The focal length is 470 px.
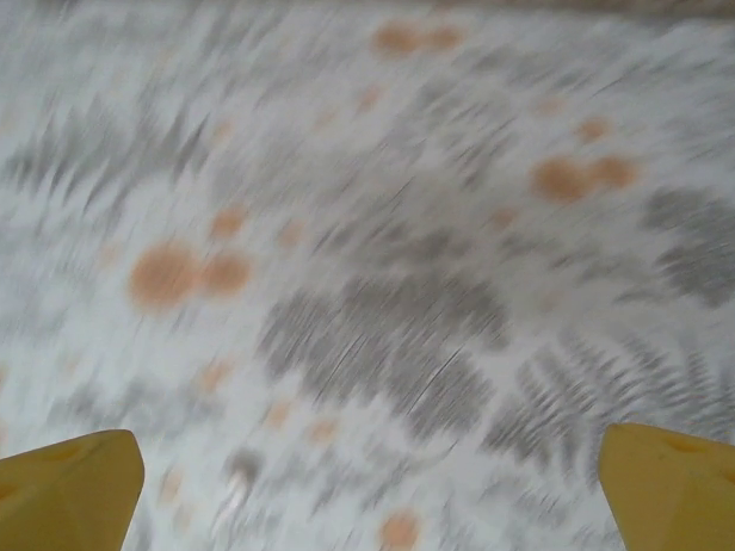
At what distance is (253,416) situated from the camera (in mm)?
273

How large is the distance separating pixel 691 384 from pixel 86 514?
1.023ft

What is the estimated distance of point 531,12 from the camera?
15.79 inches

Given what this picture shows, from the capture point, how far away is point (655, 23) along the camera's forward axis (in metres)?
0.391

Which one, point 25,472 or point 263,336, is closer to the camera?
point 25,472

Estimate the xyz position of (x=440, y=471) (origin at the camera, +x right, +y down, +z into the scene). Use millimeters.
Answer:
(41, 109, 260)

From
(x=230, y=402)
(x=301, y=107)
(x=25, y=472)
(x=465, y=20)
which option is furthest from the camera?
(x=465, y=20)

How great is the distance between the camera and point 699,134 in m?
0.345

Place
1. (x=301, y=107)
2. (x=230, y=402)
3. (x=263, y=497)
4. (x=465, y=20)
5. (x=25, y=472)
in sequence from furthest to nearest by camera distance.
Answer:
(x=465, y=20) → (x=301, y=107) → (x=230, y=402) → (x=263, y=497) → (x=25, y=472)

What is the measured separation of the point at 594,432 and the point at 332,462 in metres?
0.151

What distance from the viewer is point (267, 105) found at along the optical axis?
36.3 centimetres

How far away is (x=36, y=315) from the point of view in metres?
0.300

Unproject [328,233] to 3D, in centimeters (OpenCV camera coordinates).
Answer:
(-2.7, -2.9, 31.9)

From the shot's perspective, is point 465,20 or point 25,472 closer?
point 25,472

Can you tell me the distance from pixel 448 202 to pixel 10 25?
416 millimetres

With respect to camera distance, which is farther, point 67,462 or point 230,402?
point 230,402

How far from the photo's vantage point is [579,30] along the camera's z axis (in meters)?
0.390

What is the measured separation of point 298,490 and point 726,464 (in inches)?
8.90

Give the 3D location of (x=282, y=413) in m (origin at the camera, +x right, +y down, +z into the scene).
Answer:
(-0.050, 0.081, 0.274)

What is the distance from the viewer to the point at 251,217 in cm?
32.5

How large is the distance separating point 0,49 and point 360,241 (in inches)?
14.30

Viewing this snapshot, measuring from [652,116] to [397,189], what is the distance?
206 millimetres

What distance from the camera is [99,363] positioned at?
11.28 inches
